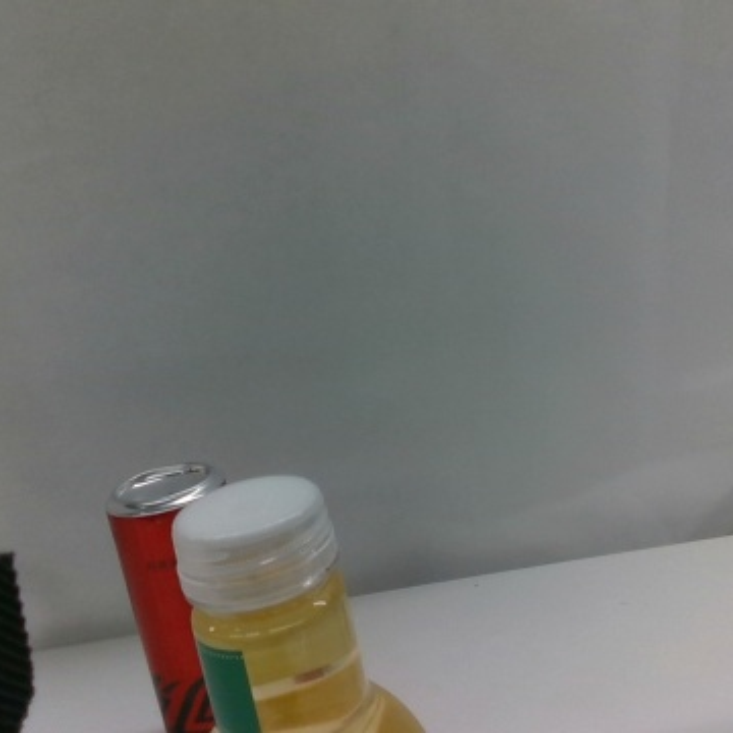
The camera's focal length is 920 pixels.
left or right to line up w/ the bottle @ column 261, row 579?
Left
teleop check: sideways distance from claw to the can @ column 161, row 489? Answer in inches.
4.3 in left
